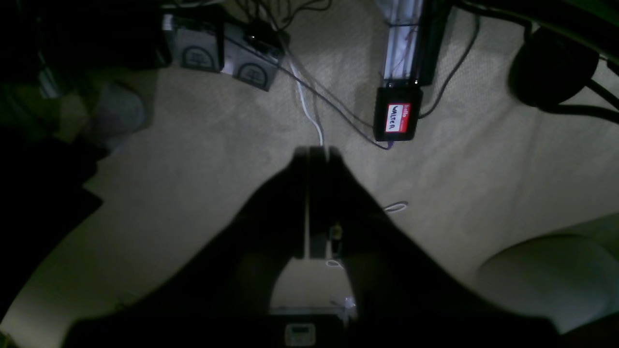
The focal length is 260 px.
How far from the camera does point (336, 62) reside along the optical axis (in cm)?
60.0

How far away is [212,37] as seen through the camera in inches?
21.12

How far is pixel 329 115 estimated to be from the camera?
0.688m

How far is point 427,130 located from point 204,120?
59.1cm

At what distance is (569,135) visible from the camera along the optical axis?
0.687 metres

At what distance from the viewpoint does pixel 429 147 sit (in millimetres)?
735

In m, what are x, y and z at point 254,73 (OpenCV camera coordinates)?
(-0.137, -0.237, 0.599)

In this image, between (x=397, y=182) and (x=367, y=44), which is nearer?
(x=367, y=44)

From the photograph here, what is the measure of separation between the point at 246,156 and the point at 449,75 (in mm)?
557

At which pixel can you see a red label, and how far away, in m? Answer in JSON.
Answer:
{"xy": [397, 118], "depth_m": 0.628}

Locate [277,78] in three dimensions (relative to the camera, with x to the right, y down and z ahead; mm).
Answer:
(-85, -229, 610)

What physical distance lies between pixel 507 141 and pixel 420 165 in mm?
230

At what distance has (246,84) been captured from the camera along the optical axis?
62.6 centimetres

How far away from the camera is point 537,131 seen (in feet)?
2.252

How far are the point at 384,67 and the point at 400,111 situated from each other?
10.8 centimetres

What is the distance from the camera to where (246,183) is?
811 millimetres

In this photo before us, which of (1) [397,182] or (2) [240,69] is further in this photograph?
(1) [397,182]
